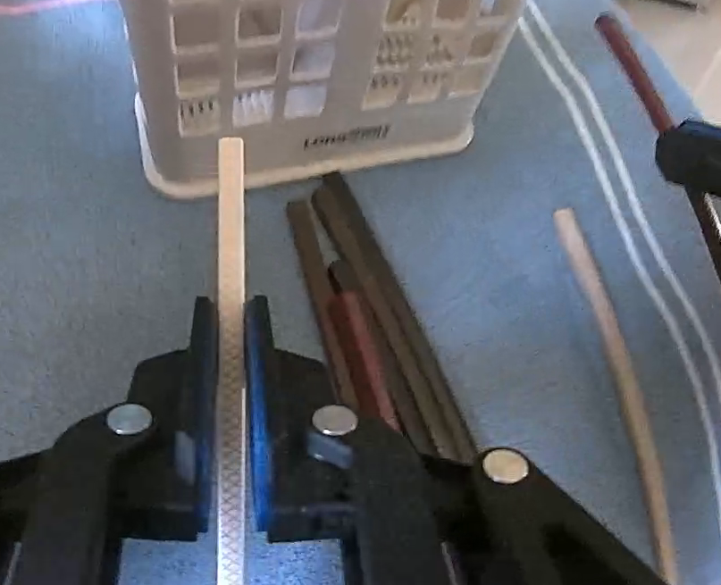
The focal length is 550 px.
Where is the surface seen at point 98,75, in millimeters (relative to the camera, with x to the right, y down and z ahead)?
(-107, -89, 195)

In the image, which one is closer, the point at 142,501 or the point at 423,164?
the point at 142,501

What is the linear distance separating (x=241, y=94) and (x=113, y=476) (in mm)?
122

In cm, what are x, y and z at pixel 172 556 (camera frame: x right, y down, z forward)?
(-4.6, 7.5, 13.2)

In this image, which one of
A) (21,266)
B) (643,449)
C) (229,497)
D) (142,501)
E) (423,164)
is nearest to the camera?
(142,501)

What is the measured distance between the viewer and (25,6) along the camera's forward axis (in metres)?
0.195

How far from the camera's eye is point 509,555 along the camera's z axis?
0.065 metres

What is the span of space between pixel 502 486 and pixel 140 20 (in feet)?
0.430

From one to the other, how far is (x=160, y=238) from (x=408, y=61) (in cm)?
10.2

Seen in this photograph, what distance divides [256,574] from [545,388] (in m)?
0.107

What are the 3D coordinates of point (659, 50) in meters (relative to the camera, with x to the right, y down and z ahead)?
(0.824, -0.558, 1.186)

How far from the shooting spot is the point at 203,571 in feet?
0.434

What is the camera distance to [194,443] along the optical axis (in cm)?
8.1

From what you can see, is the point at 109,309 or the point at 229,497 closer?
the point at 229,497

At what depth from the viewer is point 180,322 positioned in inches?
6.46

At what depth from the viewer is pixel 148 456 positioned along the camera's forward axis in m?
0.077

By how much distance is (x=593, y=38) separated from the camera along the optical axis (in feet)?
0.867

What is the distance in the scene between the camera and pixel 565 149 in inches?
9.06

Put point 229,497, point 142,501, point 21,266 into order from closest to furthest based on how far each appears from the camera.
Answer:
point 142,501 < point 229,497 < point 21,266

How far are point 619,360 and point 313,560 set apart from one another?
12.5cm

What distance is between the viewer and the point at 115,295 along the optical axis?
0.161 meters

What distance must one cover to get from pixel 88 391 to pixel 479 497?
4.65 inches
